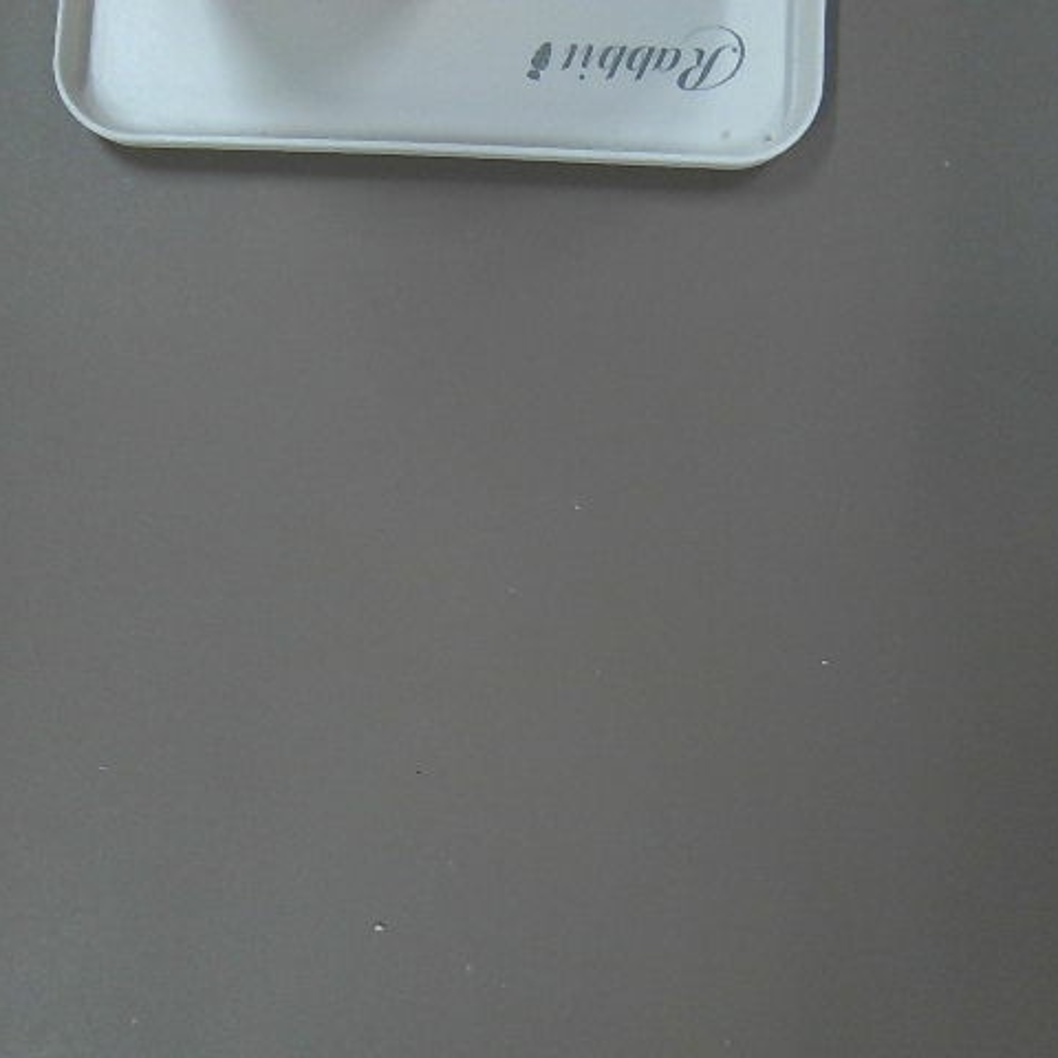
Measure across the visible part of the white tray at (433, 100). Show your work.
Actual size ≈ 30.6 cm
Edges: (56, 84), (823, 84)
Apparent size = 823 − 56 = 767 px
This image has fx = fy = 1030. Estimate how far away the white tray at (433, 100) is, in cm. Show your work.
Depth = focal length × actual size ÷ apparent size = 1030 × 30.6 ÷ 767 = 41.1 cm
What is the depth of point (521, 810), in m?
0.394
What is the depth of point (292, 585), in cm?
40.1
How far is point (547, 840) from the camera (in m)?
0.394
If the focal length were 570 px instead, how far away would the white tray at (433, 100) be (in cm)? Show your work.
Depth = focal length × actual size ÷ apparent size = 570 × 30.6 ÷ 767 = 22.7 cm
